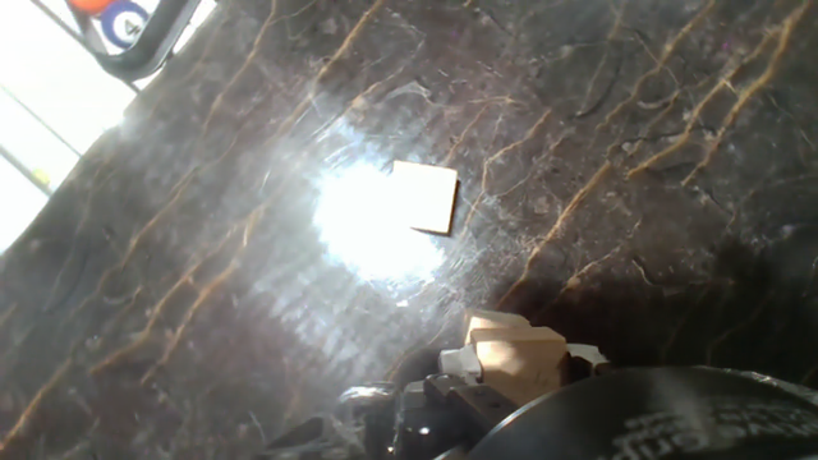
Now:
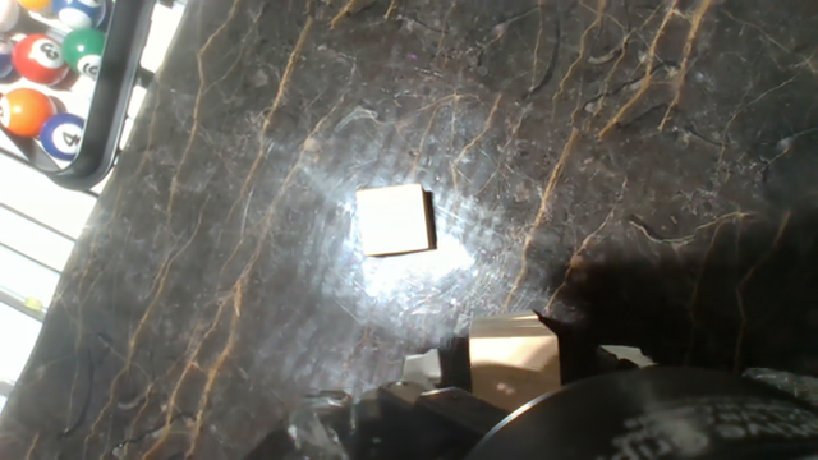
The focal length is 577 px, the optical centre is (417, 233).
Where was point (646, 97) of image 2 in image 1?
[678, 152]
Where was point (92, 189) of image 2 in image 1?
[135, 83]
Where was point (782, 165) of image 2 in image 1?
[779, 248]
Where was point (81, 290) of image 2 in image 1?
[97, 177]
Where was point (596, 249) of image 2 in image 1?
[594, 276]
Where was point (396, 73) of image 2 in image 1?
[459, 61]
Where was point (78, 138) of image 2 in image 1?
[138, 30]
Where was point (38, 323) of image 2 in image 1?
[45, 197]
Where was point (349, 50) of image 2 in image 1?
[421, 25]
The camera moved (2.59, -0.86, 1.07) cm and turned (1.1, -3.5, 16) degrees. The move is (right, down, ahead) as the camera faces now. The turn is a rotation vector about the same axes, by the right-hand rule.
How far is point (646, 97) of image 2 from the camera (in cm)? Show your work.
Same point in image 1: (678, 152)
Lens distortion: small
Corrected for the turn = (678, 152) rotated by (-1.1, 3.5, -16) degrees = (688, 86)
Shift in x = 688 - 646 = 42 px
Pixels from centre = 688 - 417 = 271 px
Depth = (focal length * move right - pixels from centre * move ahead) / shift = (577 * 2.59 - 271 * 1.07) / 42 = (1494.43 - 289.97) / 42 = 1204.46 / 42 = 28.7 cm
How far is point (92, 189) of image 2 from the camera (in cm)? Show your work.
Same point in image 1: (135, 83)
Lens distortion: small
Corrected for the turn = (135, 83) rotated by (-1.1, 3.5, -16) degrees = (150, 175)
Shift in x = 150 - 92 = 58 px
Pixels from centre = 150 - 417 = -267 px
Depth = (focal length * move right - pixels from centre * move ahead) / shift = (577 * 2.59 - (-267) * 1.07) / 58 = (1494.43 - (-285.69)) / 58 = 1780.12 / 58 = 30.7 cm
